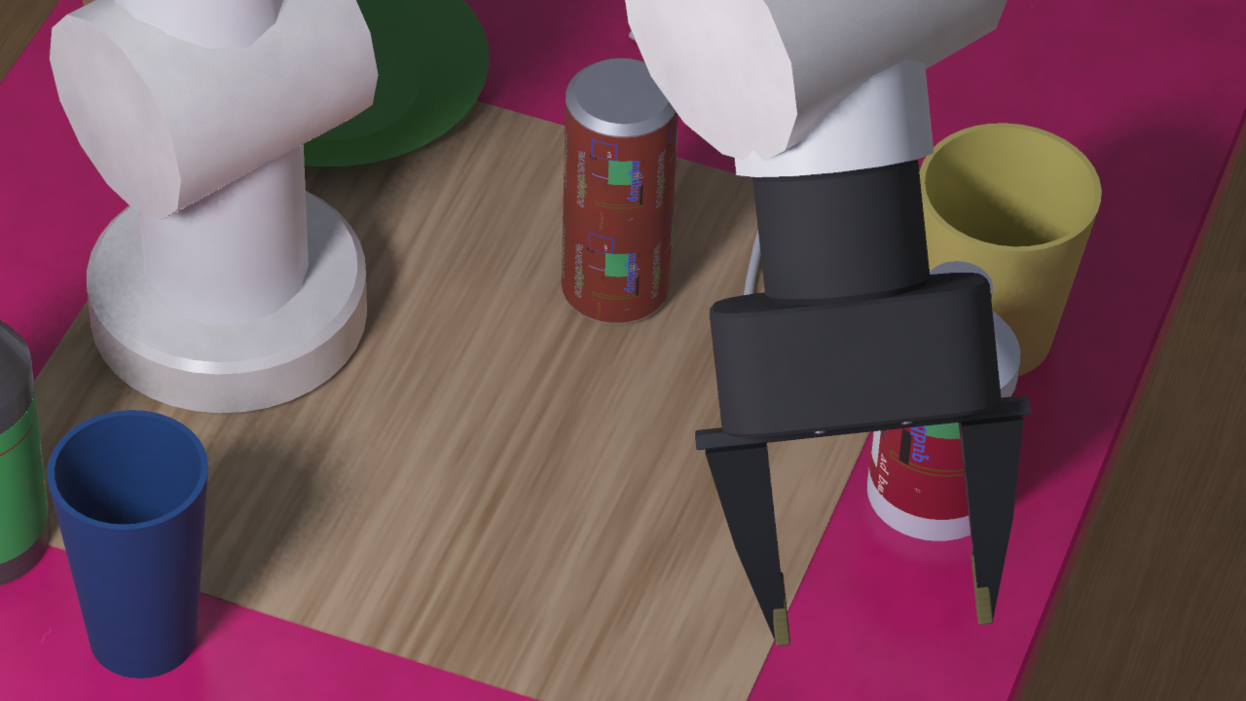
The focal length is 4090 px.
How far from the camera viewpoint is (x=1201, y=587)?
2965mm

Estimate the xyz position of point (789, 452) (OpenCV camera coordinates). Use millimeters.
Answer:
(79, 48, 1936)

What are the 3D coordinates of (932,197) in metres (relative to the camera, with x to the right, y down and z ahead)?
(0.147, -0.073, 1.946)

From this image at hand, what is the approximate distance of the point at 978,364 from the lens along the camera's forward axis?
1577 mm

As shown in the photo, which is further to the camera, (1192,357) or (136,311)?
(1192,357)

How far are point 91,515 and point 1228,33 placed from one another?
69.0cm

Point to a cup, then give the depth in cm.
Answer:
(133,535), 174.7 cm

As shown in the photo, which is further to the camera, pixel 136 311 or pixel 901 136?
pixel 136 311

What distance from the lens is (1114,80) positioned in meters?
2.122

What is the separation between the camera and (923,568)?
6.202 ft

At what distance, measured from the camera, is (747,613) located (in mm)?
1867

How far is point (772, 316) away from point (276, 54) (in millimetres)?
353

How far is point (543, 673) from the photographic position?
6.038 feet

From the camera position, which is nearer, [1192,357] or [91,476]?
[91,476]

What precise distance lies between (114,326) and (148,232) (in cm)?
5.1

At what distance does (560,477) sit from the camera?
75.64 inches

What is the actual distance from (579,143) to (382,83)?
0.219m

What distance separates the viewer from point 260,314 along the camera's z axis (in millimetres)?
1937
